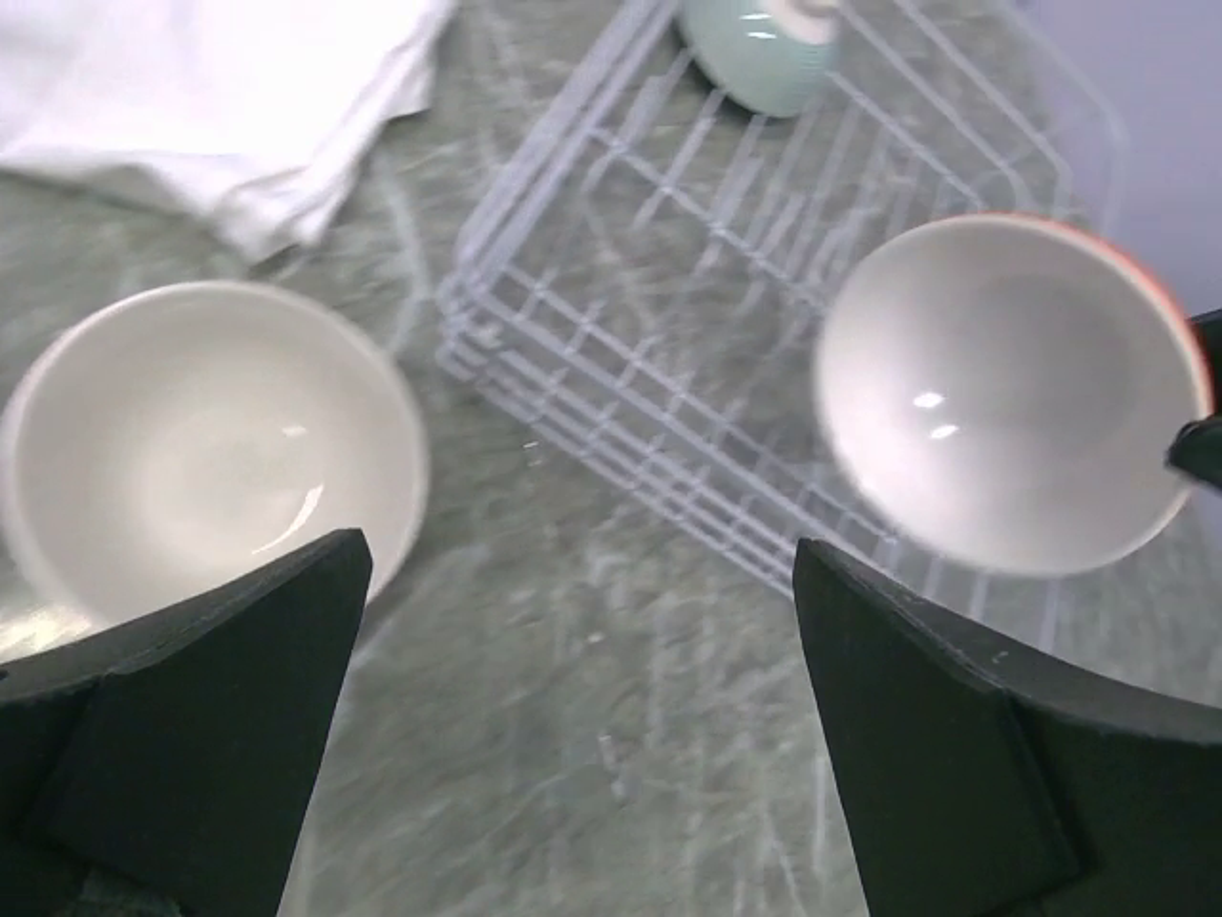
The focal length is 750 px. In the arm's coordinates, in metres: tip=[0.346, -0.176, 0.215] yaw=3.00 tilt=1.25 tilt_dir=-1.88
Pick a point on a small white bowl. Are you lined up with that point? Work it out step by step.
Small white bowl: at (766, 48)
Spot straight below the gripper: (382, 636)
Offset right in the image ≈ 0.172 m
Offset up in the image ≈ 0.349 m
Image right, in the arm's axes = (cos(yaw), sin(yaw)) = (cos(3.00), sin(3.00)) = (-0.990, 0.141)
Image up, in the arm's axes = (-sin(yaw), cos(yaw)) = (-0.141, -0.990)
Move = offset right × image right + offset up × image up = 0.172 × (-0.990, 0.141) + 0.349 × (-0.141, -0.990) = (-0.219, -0.321) m
Goal = tip + move = (0.346, -0.176) + (-0.219, -0.321) = (0.127, -0.497) m
Length of the move = √((-0.219)² + (-0.321)²) = 0.389 m
Lined up (within 0.02 m)? 0.389 ≥ 0.02, so no
